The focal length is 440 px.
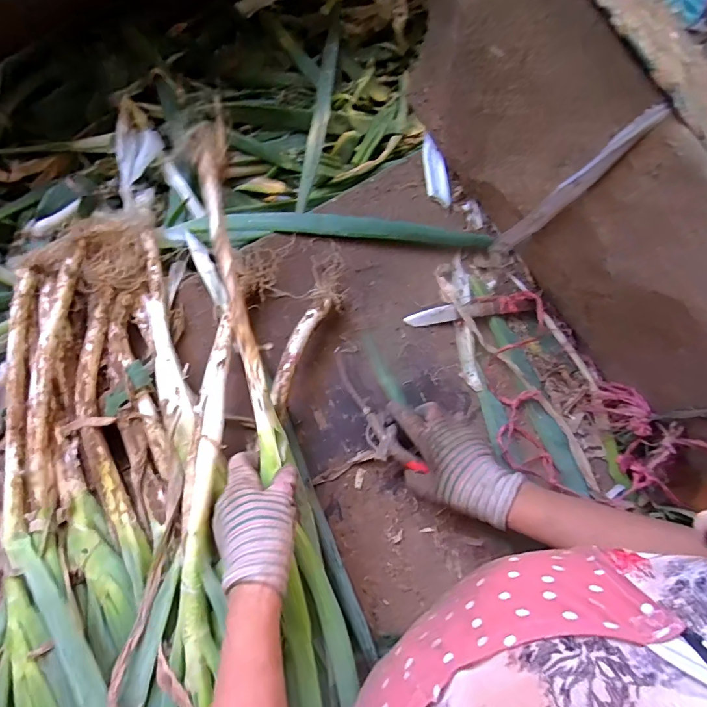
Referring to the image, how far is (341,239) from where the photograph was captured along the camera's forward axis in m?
0.633

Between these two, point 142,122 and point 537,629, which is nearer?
point 537,629

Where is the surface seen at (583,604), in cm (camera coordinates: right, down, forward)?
(13.3, 14.5, 25.6)

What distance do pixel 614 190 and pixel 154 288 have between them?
0.533 m

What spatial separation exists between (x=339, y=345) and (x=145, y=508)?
308mm

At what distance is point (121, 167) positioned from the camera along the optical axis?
0.695 metres

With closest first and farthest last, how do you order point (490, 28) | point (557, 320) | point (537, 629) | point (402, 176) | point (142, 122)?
point (537, 629), point (490, 28), point (557, 320), point (402, 176), point (142, 122)

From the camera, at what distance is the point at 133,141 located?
2.352ft

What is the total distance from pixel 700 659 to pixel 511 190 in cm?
45.3

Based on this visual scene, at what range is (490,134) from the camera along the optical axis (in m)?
0.504

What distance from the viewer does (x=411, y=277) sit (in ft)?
2.094

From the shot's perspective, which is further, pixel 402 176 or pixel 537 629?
pixel 402 176

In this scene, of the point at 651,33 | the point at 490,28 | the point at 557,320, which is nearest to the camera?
the point at 651,33

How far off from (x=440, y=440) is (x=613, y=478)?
24.4cm

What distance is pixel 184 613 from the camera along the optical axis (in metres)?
0.440

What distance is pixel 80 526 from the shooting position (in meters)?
0.498

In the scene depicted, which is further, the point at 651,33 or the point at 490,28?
the point at 490,28

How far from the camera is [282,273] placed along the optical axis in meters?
0.620

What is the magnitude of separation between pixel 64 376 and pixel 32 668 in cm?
31.1

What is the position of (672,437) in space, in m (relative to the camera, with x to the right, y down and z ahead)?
(0.319, 0.084, 0.442)

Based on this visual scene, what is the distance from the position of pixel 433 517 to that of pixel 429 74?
568 mm

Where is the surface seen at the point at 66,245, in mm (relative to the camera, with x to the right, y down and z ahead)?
(-362, -136, 558)

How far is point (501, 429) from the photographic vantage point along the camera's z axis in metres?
0.565
